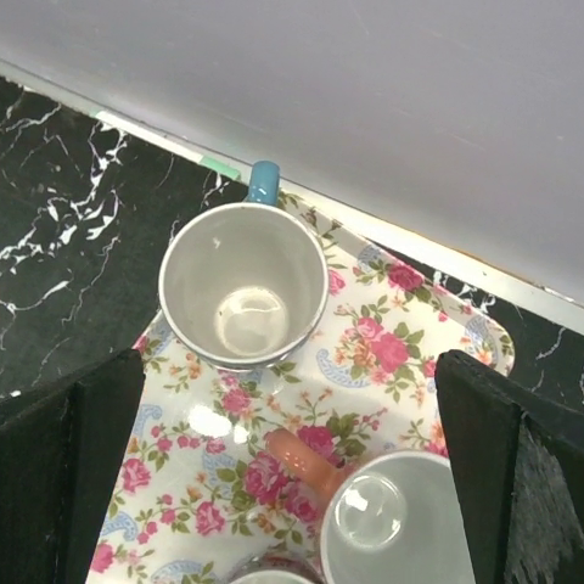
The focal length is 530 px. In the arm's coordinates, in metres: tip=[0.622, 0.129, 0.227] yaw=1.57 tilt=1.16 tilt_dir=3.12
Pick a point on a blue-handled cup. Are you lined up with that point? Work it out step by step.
Blue-handled cup: at (243, 286)
Where the gripper would land if lowered straight down: (278, 412)
Offset right in the picture ≈ -0.024 m
Offset up in the picture ≈ 0.081 m
Picture right, in the arm's axes = (cos(yaw), sin(yaw)) = (cos(1.57), sin(1.57)) = (0.001, 1.000)
Picture up, in the arm's axes = (-sin(yaw), cos(yaw)) = (-1.000, 0.001)
Move = offset right × picture right + offset up × picture up = -0.024 × (0.001, 1.000) + 0.081 × (-1.000, 0.001) = (-0.081, -0.024) m
Target = tip + move = (0.622, 0.129) + (-0.081, -0.024) = (0.541, 0.105) m
Distance to move = √((-0.081)² + (-0.024)²) = 0.084 m
Lined up (within 0.02 m)? 0.084 ≥ 0.02, so no
